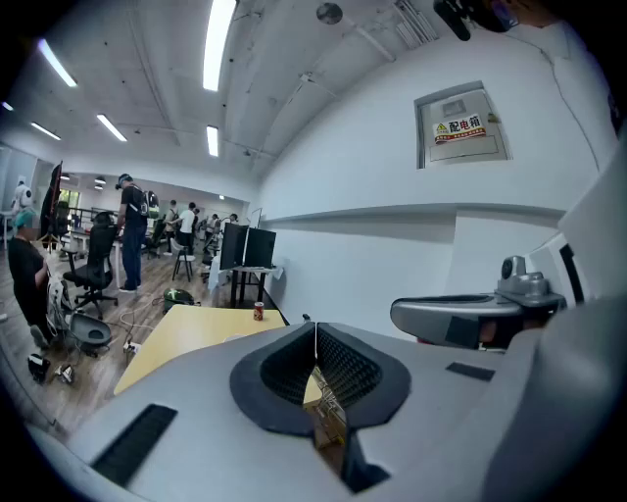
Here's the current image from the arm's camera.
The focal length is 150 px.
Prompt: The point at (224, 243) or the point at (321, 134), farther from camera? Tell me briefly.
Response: Farther: the point at (321, 134)

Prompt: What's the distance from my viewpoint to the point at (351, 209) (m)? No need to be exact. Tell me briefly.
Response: About 1.0 m from the camera.

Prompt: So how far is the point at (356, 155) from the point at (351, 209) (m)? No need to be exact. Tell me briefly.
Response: ~0.5 m

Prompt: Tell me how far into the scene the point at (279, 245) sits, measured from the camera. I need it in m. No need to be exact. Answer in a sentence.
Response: The camera is 2.5 m from the point at (279, 245).

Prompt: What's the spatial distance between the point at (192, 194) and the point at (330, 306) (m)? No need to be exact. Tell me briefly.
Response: Somewhere around 5.1 m.

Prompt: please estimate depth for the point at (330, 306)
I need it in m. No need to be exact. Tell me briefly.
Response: 1.3 m.

